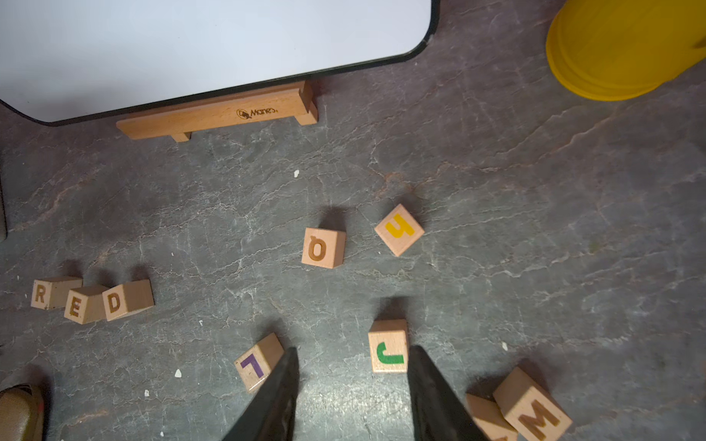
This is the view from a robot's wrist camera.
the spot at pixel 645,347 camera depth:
18.9 cm
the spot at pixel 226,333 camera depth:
27.0 cm
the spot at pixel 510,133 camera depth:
21.8 cm
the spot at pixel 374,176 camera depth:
24.3 cm
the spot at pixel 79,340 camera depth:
31.7 cm
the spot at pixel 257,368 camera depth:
22.6 cm
